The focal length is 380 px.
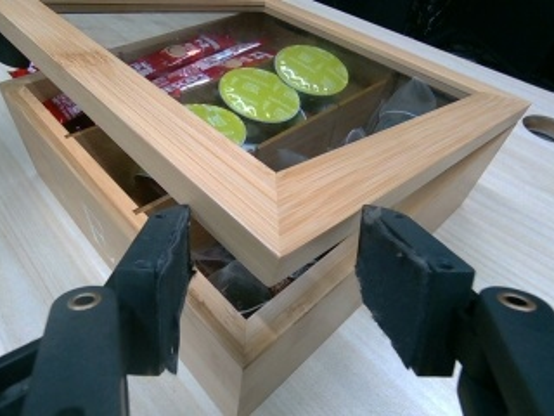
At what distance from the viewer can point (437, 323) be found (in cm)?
7.3

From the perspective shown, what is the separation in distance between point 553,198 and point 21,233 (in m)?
0.393

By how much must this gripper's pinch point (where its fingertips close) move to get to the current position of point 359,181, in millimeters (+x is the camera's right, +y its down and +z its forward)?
(28, -15, 11)

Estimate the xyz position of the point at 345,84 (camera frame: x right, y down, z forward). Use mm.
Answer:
(47, -86, 266)

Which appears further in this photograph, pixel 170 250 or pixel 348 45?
pixel 348 45

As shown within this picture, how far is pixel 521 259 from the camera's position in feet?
0.877

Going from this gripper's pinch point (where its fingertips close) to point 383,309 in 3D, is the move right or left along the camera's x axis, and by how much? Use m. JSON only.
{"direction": "right", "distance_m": 0.025}

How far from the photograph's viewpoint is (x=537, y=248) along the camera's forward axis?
27.6 centimetres

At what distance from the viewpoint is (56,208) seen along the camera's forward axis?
24.6 cm

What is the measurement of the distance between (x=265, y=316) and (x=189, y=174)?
6.1cm

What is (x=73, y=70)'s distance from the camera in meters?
0.145

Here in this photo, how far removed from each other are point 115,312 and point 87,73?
0.406 feet

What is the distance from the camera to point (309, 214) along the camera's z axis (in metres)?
0.098

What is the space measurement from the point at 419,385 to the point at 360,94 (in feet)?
0.562

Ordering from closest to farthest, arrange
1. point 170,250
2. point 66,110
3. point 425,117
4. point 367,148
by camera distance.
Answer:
point 170,250 < point 367,148 < point 425,117 < point 66,110

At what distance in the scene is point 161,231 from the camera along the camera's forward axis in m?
0.083

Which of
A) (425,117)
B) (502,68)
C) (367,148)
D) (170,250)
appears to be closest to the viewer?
(170,250)

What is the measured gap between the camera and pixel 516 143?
36.9cm

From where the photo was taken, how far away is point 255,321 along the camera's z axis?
0.130 metres

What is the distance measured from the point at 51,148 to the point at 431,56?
46.2cm

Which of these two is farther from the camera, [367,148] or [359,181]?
[367,148]

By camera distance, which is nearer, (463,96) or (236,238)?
(236,238)

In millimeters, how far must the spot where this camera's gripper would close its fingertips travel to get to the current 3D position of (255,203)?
19

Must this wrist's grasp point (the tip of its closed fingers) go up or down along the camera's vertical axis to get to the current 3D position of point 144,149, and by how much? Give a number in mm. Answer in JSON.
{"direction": "up", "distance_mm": 25}

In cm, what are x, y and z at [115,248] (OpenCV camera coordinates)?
(-8.2, 2.1, 18.4)

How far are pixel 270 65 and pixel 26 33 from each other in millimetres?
154

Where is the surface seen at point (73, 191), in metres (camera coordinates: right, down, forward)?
(-0.110, -0.009, 0.194)
